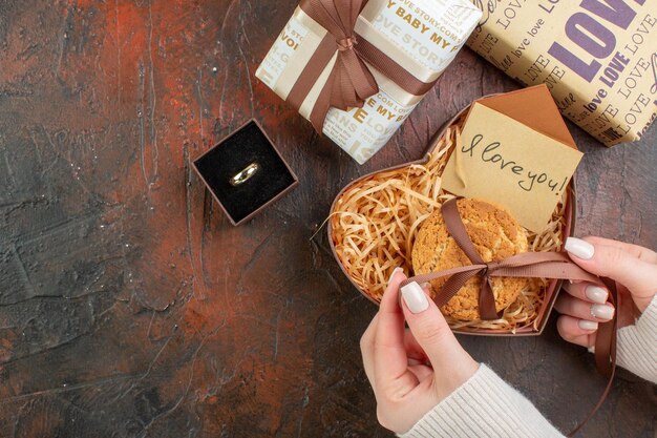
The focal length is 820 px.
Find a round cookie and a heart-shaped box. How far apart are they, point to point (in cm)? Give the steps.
Round cookie: pixel (486, 243), depth ≈ 48.1 cm
Heart-shaped box: pixel (386, 256), depth ≈ 51.5 cm
Offset across the image ≈ 5.7 cm
Depth offset = 51.5 - 48.1 = 3.4 cm
Total distance = √(offset across the image² + depth offset²) = √(5.7² + 3.4²) = 6.6 cm
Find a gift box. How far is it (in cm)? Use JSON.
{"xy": [420, 193], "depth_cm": 51.1}
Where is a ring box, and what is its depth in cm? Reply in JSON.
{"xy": [238, 162], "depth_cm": 53.7}
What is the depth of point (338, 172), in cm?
54.7
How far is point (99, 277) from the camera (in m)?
0.547
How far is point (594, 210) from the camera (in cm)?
55.3
